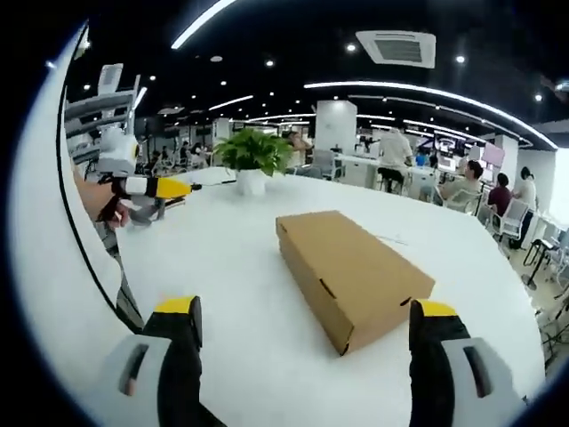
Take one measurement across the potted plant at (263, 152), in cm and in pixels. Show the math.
Real span ≈ 26.0 cm
Endpoints: (236, 171), (285, 139)
Span in pixels = √((285 - 236)² + (171 - 139)²) = 59 px
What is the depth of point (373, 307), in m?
0.18
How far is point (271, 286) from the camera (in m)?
0.33
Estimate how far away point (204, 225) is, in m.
0.55
